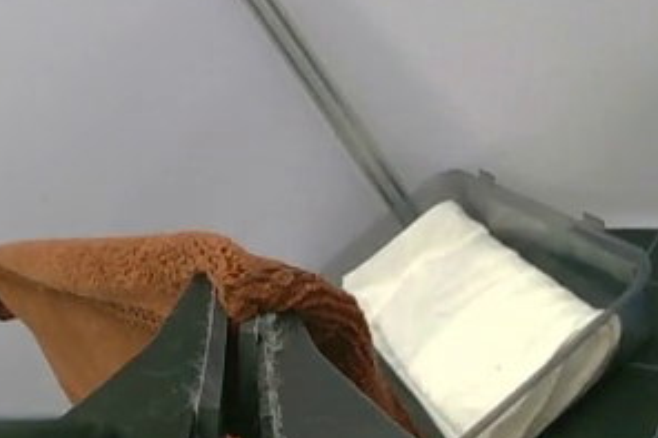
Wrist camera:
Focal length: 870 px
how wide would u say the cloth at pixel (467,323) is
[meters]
0.200
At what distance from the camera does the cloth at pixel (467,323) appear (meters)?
0.988
